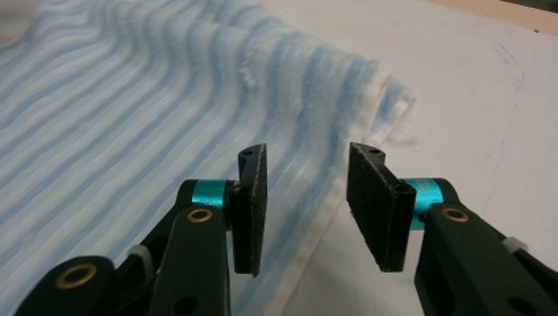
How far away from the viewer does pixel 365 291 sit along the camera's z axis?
0.349 ft

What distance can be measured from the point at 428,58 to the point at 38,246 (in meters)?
0.229

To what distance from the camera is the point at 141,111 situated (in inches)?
6.43

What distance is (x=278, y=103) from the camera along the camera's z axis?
6.00 inches

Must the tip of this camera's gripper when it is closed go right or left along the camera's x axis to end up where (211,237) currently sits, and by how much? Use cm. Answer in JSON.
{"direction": "left", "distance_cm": 2.3}

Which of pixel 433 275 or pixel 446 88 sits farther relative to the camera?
pixel 446 88

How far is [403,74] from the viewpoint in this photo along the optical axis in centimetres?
17.3

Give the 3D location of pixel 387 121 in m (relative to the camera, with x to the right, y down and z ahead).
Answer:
(0.058, -0.019, 0.151)

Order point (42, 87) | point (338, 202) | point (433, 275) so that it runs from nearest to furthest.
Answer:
point (433, 275)
point (338, 202)
point (42, 87)

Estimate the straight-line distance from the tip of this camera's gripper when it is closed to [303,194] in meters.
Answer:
0.020

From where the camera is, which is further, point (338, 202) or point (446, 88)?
point (446, 88)

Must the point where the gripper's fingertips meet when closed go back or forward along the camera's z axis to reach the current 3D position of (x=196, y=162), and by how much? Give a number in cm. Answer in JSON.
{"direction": "forward", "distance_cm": 2.9}

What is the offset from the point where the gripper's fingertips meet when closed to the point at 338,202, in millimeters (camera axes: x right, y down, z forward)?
(18, 13, 15)

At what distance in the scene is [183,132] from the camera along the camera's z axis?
0.153 meters

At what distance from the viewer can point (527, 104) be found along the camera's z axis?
6.12 inches

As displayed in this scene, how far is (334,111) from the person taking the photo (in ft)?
0.469

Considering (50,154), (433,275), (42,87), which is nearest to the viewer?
(433,275)

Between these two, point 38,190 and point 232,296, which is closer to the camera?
point 232,296

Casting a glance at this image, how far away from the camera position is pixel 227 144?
14.8 cm

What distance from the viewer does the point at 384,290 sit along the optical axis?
4.18 inches

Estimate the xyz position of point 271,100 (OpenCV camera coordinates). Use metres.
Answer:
(-0.004, -0.030, 0.154)

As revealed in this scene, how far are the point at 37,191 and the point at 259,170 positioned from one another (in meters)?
0.121

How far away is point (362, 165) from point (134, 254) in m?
0.066

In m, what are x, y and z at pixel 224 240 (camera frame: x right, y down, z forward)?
(-0.011, 0.017, 0.060)

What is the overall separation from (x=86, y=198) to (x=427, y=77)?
19.5 cm

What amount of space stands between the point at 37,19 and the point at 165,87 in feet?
0.485

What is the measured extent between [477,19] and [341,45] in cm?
10.3
